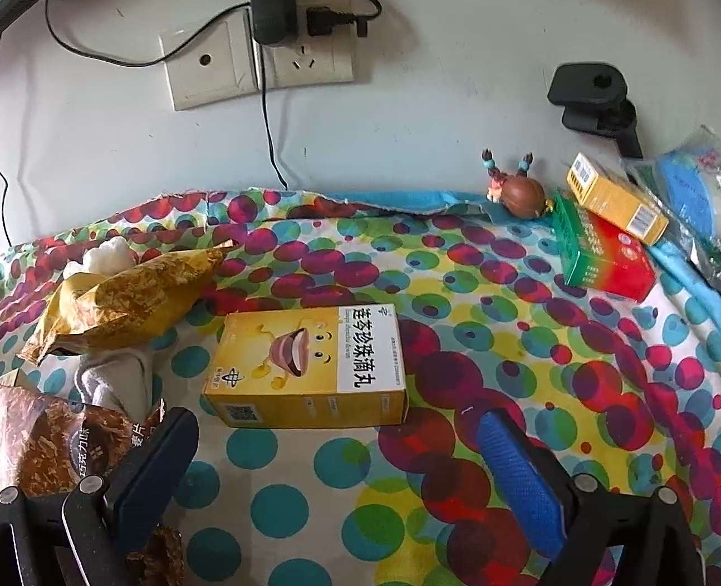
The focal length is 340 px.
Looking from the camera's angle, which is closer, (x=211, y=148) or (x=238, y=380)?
(x=238, y=380)

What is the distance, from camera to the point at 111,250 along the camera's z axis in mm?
227

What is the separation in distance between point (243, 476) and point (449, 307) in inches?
5.89

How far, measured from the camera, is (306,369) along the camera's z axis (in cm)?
13.9

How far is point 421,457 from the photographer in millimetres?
135

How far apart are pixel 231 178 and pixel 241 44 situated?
137mm

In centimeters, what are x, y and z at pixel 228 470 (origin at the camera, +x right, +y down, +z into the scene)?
(-5.8, 7.9, 13.1)

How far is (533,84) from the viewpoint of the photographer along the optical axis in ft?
0.85

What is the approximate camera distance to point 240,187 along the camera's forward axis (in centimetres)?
31.9

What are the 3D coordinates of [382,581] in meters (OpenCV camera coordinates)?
(0.010, 0.106, 0.094)

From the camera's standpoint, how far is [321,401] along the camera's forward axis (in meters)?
0.13

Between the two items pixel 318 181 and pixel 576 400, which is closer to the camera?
pixel 576 400

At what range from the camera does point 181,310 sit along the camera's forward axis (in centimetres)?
17.8

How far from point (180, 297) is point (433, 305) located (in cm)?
15.0

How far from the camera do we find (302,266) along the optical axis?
0.25 meters

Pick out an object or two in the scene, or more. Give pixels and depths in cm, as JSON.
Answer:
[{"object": "yellow box", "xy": [307, 367], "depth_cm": 14.0}]

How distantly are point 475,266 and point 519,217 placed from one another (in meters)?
0.10

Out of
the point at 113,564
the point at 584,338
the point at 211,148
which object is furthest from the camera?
the point at 211,148
